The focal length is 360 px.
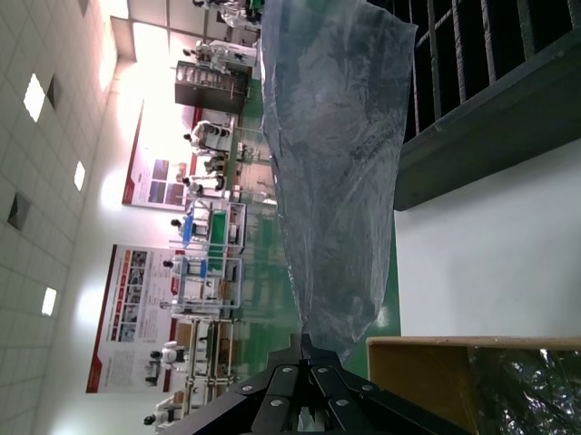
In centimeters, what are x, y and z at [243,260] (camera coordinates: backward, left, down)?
(-599.8, 74.4, 75.2)

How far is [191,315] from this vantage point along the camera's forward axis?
5886mm

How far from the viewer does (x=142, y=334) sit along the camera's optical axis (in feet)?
19.57

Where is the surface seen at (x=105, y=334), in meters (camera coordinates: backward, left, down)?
(-5.895, 3.041, 1.990)

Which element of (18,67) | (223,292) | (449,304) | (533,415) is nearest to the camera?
(533,415)

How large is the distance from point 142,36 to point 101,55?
919 millimetres

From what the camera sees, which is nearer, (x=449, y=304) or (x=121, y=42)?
(x=449, y=304)

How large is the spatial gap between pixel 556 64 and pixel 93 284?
269.63 inches

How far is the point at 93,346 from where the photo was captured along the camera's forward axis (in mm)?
5853

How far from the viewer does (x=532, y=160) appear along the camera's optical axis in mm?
416

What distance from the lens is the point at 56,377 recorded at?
5.72m

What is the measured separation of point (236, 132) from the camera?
4.73m

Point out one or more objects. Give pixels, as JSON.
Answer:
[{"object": "bag", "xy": [336, 171]}]

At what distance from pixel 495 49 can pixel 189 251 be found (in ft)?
19.74

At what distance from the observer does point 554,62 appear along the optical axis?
0.26 meters

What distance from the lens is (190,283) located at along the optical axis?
5952 mm

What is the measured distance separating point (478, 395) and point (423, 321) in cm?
14.8

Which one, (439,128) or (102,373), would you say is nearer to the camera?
(439,128)
